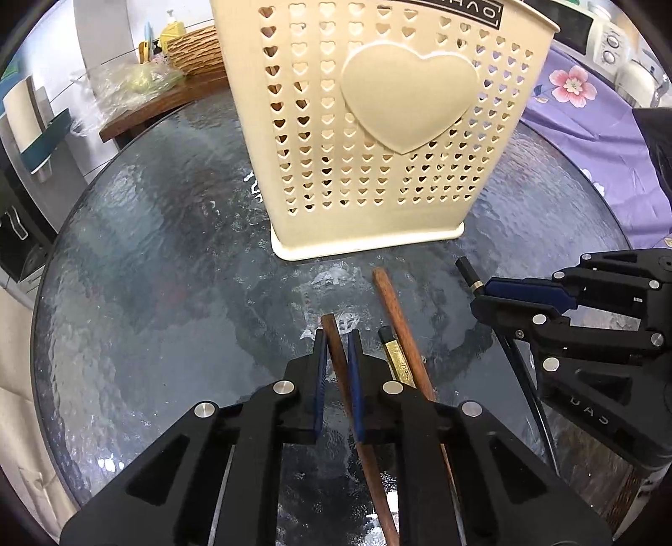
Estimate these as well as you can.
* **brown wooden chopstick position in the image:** <332, 336>
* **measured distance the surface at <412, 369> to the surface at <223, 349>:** 9.9 cm
